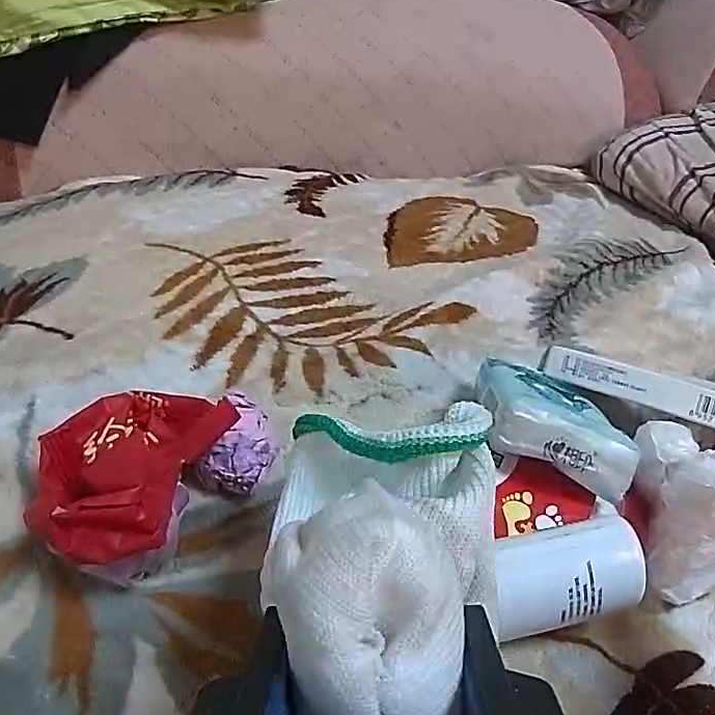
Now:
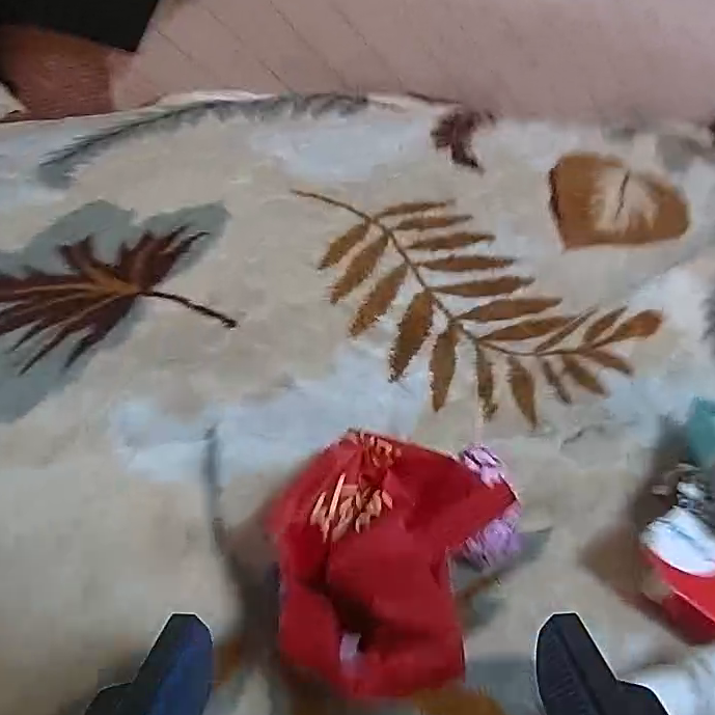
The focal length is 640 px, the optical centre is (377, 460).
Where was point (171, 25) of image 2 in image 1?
[67, 120]
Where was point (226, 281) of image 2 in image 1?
[74, 309]
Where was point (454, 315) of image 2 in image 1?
[263, 322]
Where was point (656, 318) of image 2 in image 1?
[466, 308]
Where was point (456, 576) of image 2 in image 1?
[214, 504]
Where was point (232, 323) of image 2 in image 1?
[71, 336]
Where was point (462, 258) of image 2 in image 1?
[283, 280]
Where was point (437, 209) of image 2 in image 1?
[270, 246]
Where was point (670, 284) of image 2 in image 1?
[491, 283]
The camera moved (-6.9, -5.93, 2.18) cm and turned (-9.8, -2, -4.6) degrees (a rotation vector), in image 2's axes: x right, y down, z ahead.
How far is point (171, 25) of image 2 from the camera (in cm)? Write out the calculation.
Match in image 1: (67, 120)
Lens distortion: too large to triangulate
Depth by eye ≈ 34.8 cm
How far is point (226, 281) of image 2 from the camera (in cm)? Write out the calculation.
Match in image 1: (74, 309)
Lens distortion: too large to triangulate
Depth by eye ≈ 24.7 cm
